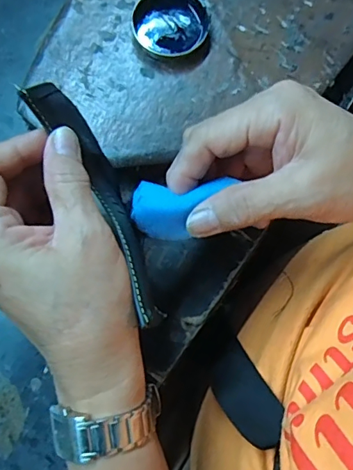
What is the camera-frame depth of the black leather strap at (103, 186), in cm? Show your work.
Edges: (33, 85), (155, 314)
Physical span across the line of sight ≈ 13.0 cm
Span in pixels = √((155 - 33)² + (314 - 85)²) = 259 px
Focal length ≈ 470 px
Distance from the camera = focal length × physical span / span in pixels = 470 × 13.0 / 259 = 23.6 cm
